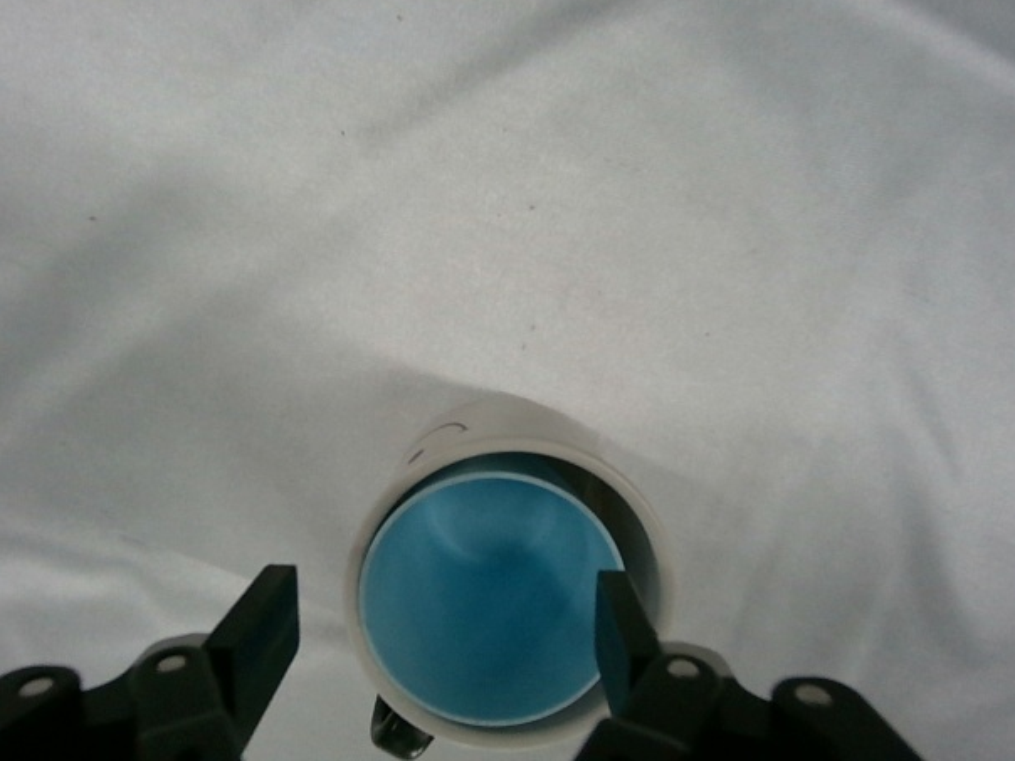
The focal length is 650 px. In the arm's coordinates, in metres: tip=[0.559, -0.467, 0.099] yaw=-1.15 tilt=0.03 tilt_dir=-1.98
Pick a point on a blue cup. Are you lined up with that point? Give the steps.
Blue cup: pixel (488, 558)
Where the gripper would land: (456, 503)
Gap right in the picture ~ 0.012 m
Gap up in the picture ~ -0.022 m
Picture right, in the arm's axes = (cos(yaw), sin(yaw)) = (cos(-1.15), sin(-1.15)) = (0.408, -0.913)
Picture up, in the arm's axes = (-sin(yaw), cos(yaw)) = (0.913, 0.408)
Move = gap right * picture right + gap up * picture up = 0.012 * (0.408, -0.913) + (-0.022) * (0.913, 0.408) = (-0.015, -0.020) m
Goal = tip + move = (0.559, -0.467) + (-0.015, -0.020) = (0.544, -0.487) m
Length of the move = sqrt((-0.015)**2 + (-0.020)**2) = 0.025 m
Lined up (within 0.02 m)? 0.025 >= 0.02, so no
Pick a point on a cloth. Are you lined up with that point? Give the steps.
Cloth: pixel (278, 205)
Where the gripper would land: (456, 503)
Gap right in the picture ~ -0.065 m
Gap up in the picture ~ 0.114 m
Picture right, in the arm's axes = (cos(yaw), sin(yaw)) = (cos(-1.15), sin(-1.15)) = (0.408, -0.913)
Picture up, in the arm's axes = (-sin(yaw), cos(yaw)) = (0.913, 0.408)
Move = gap right * picture right + gap up * picture up = -0.065 * (0.408, -0.913) + 0.114 * (0.913, 0.408) = (0.078, 0.106) m
Goal = tip + move = (0.559, -0.467) + (0.078, 0.106) = (0.637, -0.361) m
Length of the move = sqrt(0.078**2 + 0.106**2) = 0.132 m
Lined up (within 0.02 m)? 0.132 >= 0.02, so no
